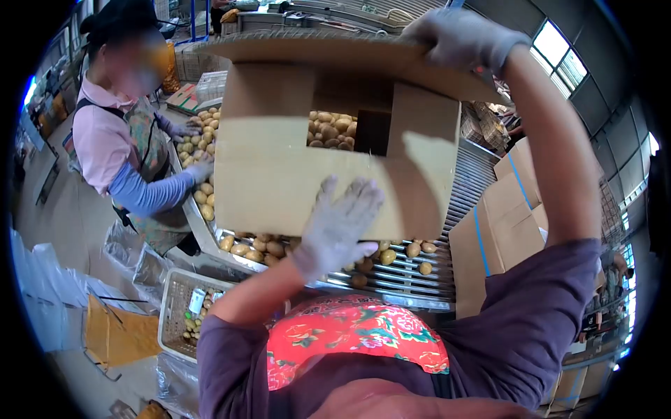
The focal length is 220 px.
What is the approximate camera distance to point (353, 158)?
0.336 meters

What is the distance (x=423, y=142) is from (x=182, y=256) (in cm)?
151.5

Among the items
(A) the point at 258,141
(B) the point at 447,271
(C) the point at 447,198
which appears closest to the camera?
(A) the point at 258,141

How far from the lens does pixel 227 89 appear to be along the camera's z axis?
10.44 inches

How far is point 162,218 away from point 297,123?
650mm

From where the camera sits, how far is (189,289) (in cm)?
81.1

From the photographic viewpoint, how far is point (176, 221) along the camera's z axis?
2.171 feet

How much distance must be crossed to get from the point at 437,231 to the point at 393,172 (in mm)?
150

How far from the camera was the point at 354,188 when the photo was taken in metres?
0.321

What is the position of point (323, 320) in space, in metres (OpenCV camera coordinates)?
(-0.018, 0.160, 0.268)

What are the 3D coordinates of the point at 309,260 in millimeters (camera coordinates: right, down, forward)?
(-40, 80, 303)

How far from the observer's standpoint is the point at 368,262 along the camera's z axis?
0.663 m

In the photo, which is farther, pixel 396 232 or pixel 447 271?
pixel 447 271

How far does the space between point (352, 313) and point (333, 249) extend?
0.321ft

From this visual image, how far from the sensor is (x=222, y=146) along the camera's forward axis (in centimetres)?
28.7

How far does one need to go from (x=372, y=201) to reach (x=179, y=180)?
580mm

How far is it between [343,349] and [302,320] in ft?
0.394

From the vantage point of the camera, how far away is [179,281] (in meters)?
0.706

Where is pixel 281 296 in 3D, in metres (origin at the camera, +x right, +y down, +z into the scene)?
(-0.078, 0.130, 0.281)

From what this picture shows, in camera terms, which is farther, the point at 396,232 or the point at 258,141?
the point at 396,232

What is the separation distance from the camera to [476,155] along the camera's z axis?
113.2cm

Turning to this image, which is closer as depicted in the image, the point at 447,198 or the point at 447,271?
the point at 447,198

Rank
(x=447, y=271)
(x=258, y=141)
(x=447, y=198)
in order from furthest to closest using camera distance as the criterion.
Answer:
(x=447, y=271), (x=447, y=198), (x=258, y=141)
